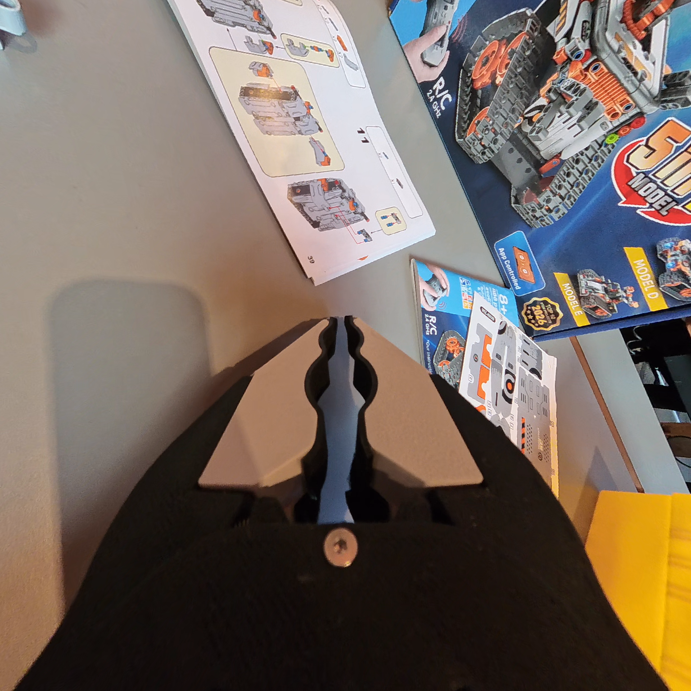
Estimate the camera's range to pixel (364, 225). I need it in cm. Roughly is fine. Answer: 18
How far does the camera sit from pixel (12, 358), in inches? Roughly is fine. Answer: 4
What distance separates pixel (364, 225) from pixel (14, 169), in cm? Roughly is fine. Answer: 15
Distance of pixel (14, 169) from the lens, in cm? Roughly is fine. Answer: 10
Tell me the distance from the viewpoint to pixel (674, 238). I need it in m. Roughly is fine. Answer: 0.18
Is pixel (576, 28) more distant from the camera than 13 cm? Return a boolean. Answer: true
